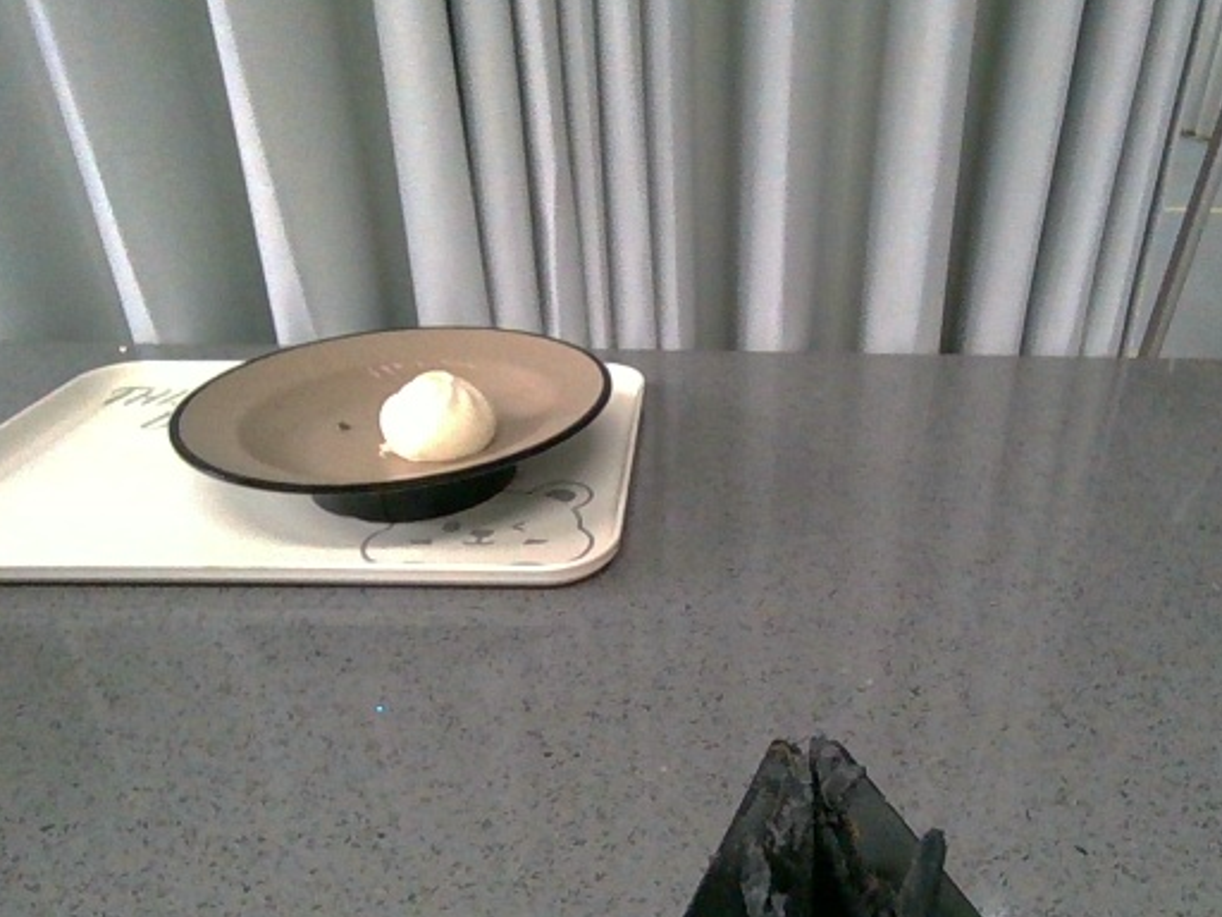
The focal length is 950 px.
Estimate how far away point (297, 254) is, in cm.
68.2
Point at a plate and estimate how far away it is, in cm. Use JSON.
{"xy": [287, 421], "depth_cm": 51.8}
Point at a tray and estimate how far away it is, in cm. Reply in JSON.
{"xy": [75, 490], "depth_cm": 51.1}
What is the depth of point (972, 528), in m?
0.49
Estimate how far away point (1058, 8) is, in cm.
60.6
